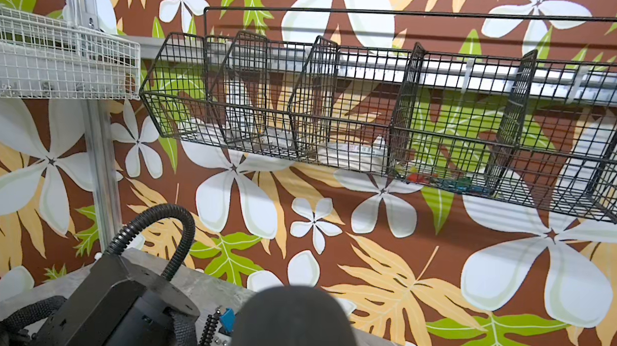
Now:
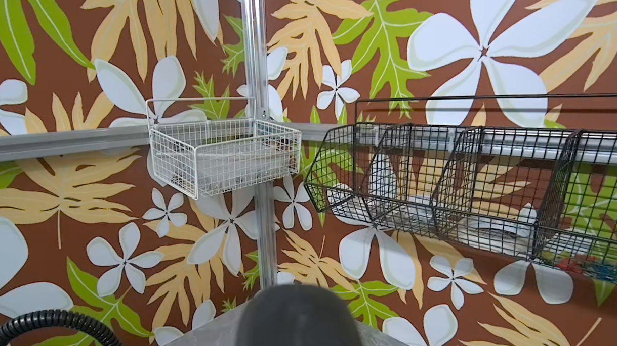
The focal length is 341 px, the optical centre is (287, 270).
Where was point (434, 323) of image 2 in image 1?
[298, 272]
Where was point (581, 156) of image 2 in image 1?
[424, 79]
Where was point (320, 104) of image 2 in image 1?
[163, 16]
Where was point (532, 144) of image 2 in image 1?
[382, 66]
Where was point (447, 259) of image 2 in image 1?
[308, 201]
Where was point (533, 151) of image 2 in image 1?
[383, 74]
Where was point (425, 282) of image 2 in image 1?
[288, 228]
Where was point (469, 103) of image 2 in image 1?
[324, 21]
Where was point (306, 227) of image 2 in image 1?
[156, 174]
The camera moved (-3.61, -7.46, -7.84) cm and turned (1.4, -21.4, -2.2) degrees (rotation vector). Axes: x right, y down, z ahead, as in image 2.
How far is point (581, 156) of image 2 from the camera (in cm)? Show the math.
In image 1: (424, 79)
Lens distortion: small, but non-square pixels can throw off triangulation
Estimated depth ~ 42.1 cm
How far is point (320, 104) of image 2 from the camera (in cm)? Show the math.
In image 1: (163, 16)
Lens distortion: small, but non-square pixels can throw off triangulation
Estimated depth ~ 70.0 cm
